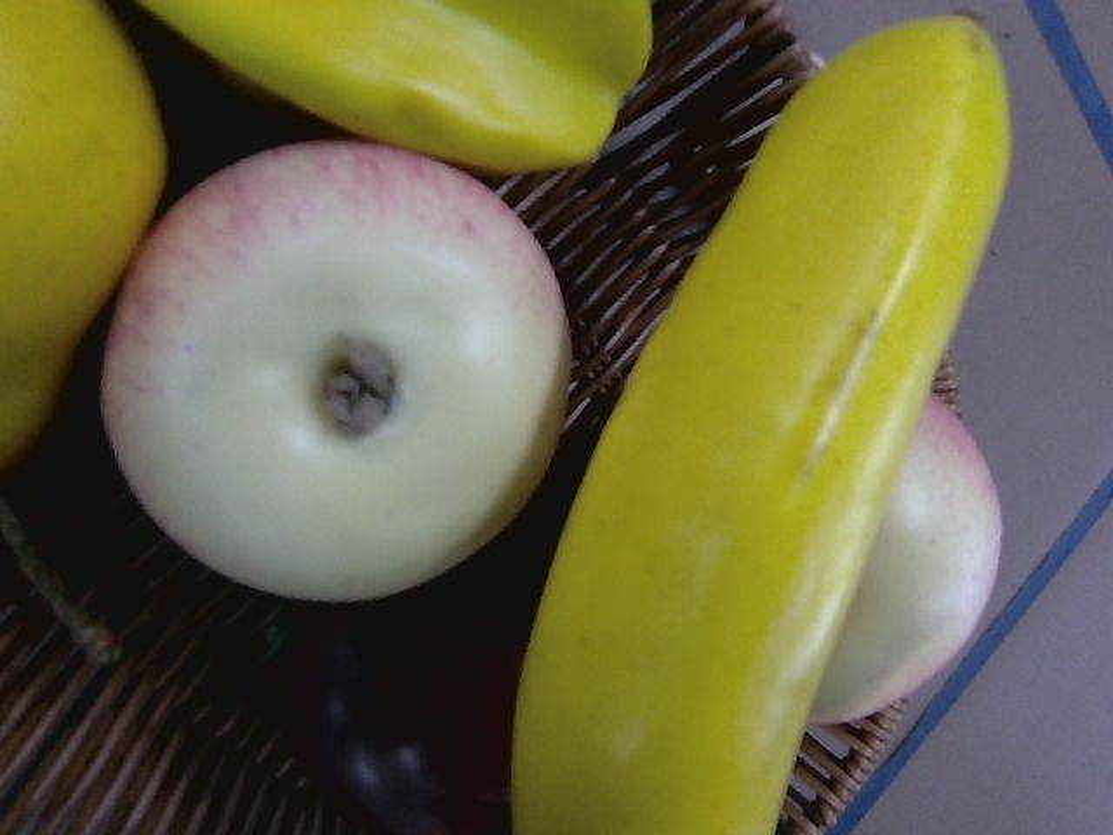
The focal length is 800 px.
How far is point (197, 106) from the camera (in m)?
0.14
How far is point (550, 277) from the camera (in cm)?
14.0
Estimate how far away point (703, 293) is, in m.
0.12
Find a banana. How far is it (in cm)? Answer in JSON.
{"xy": [727, 508], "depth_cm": 10.2}
